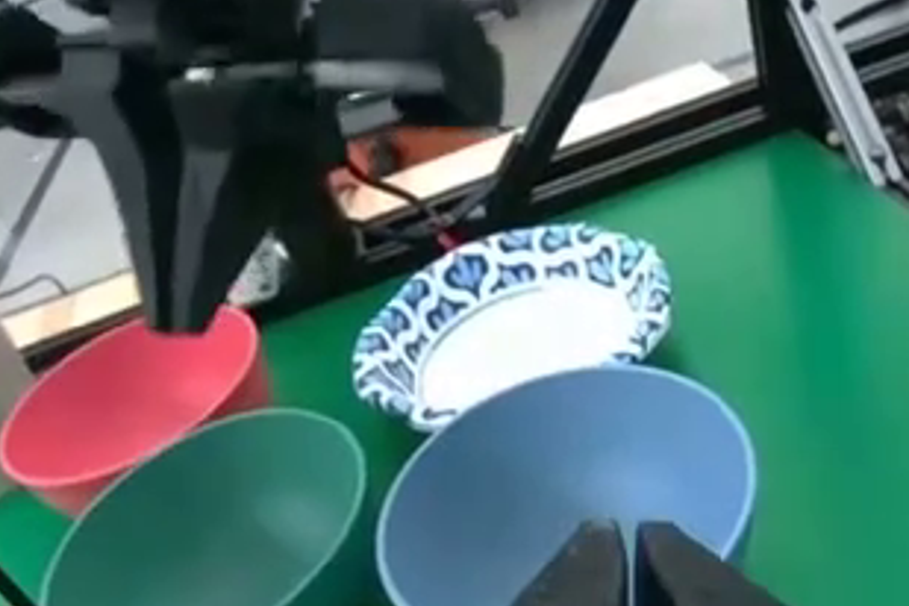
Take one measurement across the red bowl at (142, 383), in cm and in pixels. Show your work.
Actual size ≈ 15.1 cm
Edges: (8, 471), (255, 329)
Size in pixels = √((255 − 8)² + (471 − 329)²) = 285 px
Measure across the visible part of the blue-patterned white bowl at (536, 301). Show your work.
Actual size ≈ 18.1 cm
Edges: (354, 370), (663, 265)
Size in pixels = √((663 − 354)² + (370 − 265)²) = 326 px
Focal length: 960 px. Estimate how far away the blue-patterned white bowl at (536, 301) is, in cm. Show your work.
Distance from the camera = focal length × actual size ÷ size in pixels = 960 × 18.1 ÷ 326 = 53.3 cm
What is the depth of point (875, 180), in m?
0.609
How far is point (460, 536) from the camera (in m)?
0.407
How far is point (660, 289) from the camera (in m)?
0.509
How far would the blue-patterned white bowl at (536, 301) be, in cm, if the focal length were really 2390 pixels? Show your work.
Distance from the camera = focal length × actual size ÷ size in pixels = 2390 × 18.1 ÷ 326 = 132.7 cm
